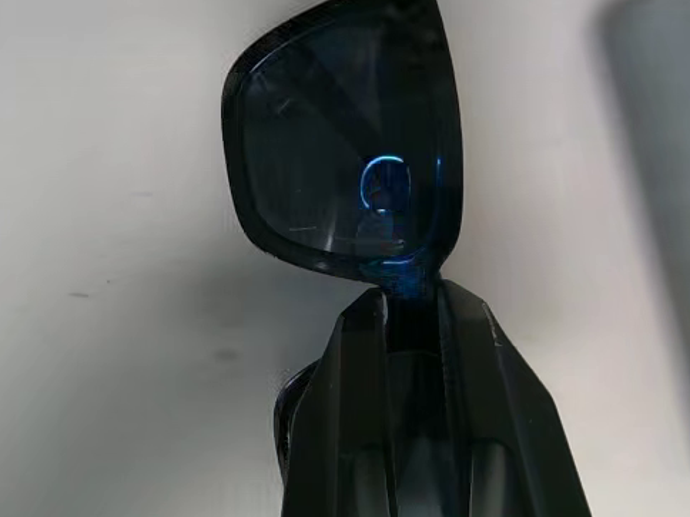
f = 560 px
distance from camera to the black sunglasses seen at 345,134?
4.8 in
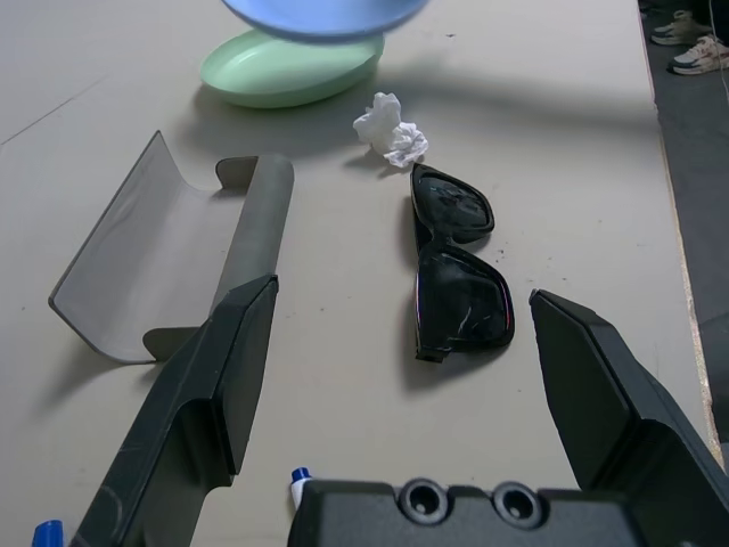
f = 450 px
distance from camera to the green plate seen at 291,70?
18.5 in
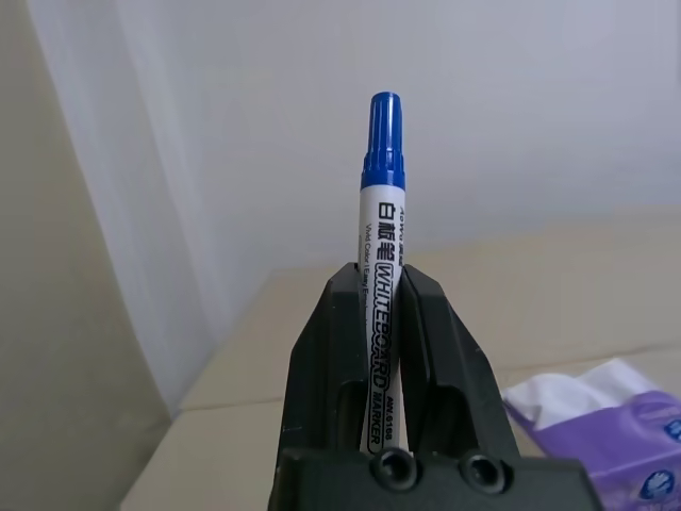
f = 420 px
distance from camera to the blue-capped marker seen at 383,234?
4.7 in
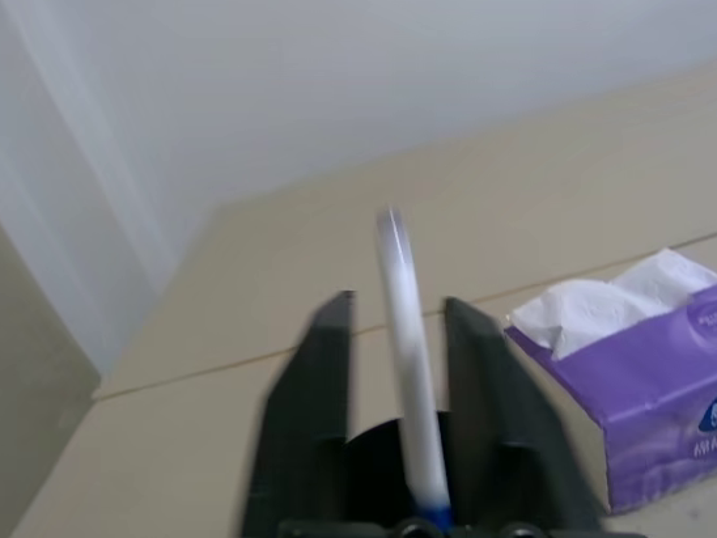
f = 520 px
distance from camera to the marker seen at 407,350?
4.6 in
